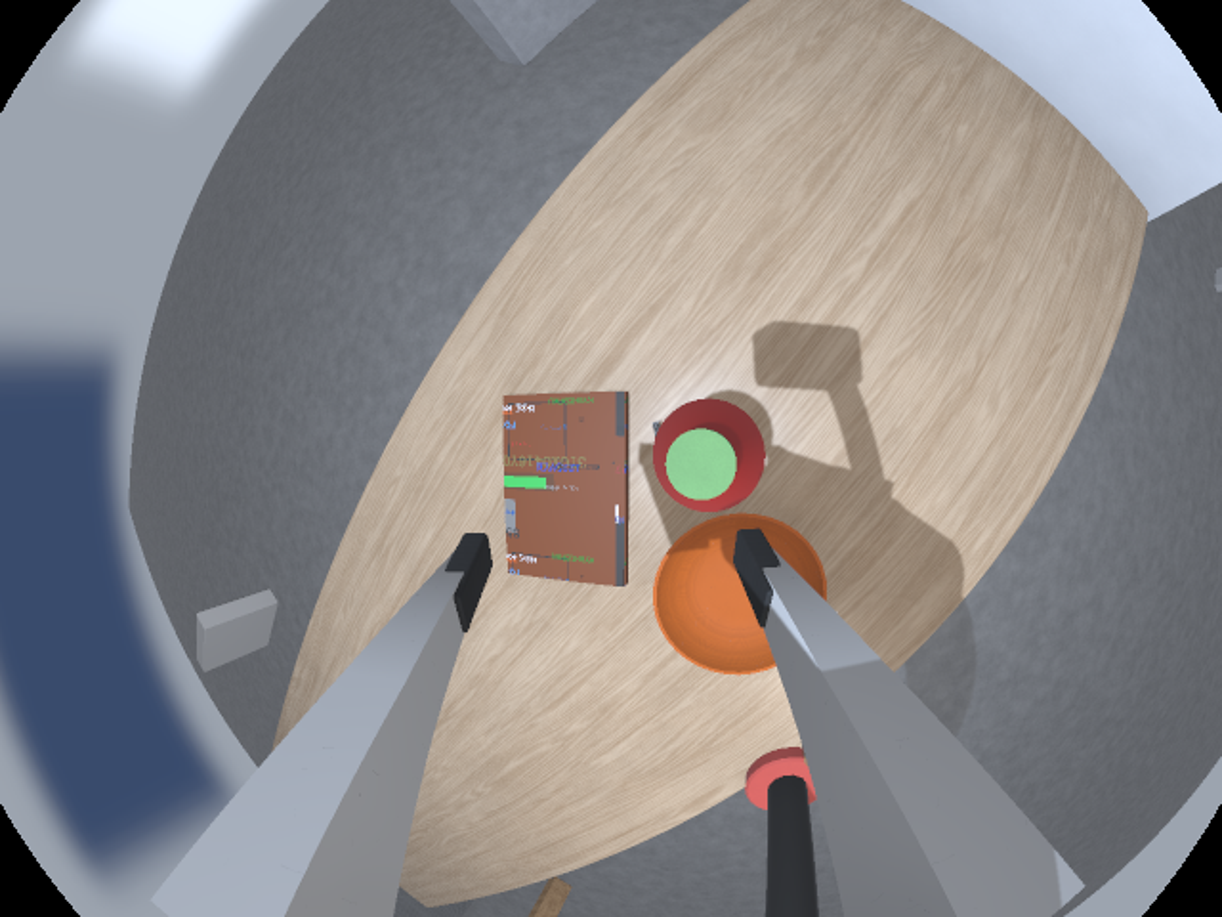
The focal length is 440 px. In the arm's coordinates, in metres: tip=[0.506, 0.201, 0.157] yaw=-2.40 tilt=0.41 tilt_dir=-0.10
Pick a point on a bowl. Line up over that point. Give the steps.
Bowl: pixel (716, 597)
Where the gripper would land: (669, 493)
Error right in the picture: about 0.023 m
Error up in the picture: about -0.112 m
Picture right, in the arm's axes = (cos(yaw), sin(yaw)) = (cos(-2.40), sin(-2.40)) = (-0.737, -0.675)
Picture up, in the arm's axes = (-sin(yaw), cos(yaw)) = (0.675, -0.737)
Move = error right * picture right + error up * picture up = 0.023 * (-0.737, -0.675) + (-0.112) * (0.675, -0.737) = (-0.093, 0.067) m
Goal = tip + move = (0.506, 0.201) + (-0.093, 0.067) = (0.413, 0.268) m
Length of the move = sqrt((-0.093)^2 + 0.067^2) = 0.115 m
Lined up before the move (within 0.02 m)? 0.115 >= 0.02, so no
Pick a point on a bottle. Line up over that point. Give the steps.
Bottle: pixel (709, 455)
Where the gripper would land: (669, 493)
Error right in the picture: about 0.025 m
Error up in the picture: about 0.024 m
Picture right, in the arm's axes = (cos(yaw), sin(yaw)) = (cos(-2.40), sin(-2.40)) = (-0.737, -0.675)
Picture up, in the arm's axes = (-sin(yaw), cos(yaw)) = (0.675, -0.737)
Move = error right * picture right + error up * picture up = 0.025 * (-0.737, -0.675) + 0.024 * (0.675, -0.737) = (-0.002, -0.035) m
Goal = tip + move = (0.506, 0.201) + (-0.002, -0.035) = (0.504, 0.166) m
Length of the move = sqrt((-0.002)^2 + (-0.035)^2) = 0.035 m
Lined up before the move (within 0.02 m)? 0.035 >= 0.02, so no
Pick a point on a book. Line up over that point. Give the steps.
Book: pixel (568, 486)
Where the gripper would land: (669, 493)
Error right in the picture: about -0.109 m
Error up in the picture: about -0.014 m
Picture right, in the arm's axes = (cos(yaw), sin(yaw)) = (cos(-2.40), sin(-2.40)) = (-0.737, -0.675)
Picture up, in the arm's axes = (-sin(yaw), cos(yaw)) = (0.675, -0.737)
Move = error right * picture right + error up * picture up = -0.109 * (-0.737, -0.675) + (-0.014) * (0.675, -0.737) = (0.071, 0.084) m
Goal = tip + move = (0.506, 0.201) + (0.071, 0.084) = (0.577, 0.285) m
Length of the move = sqrt(0.071^2 + 0.084^2) = 0.110 m
Lined up before the move (within 0.02 m)? 0.110 >= 0.02, so no
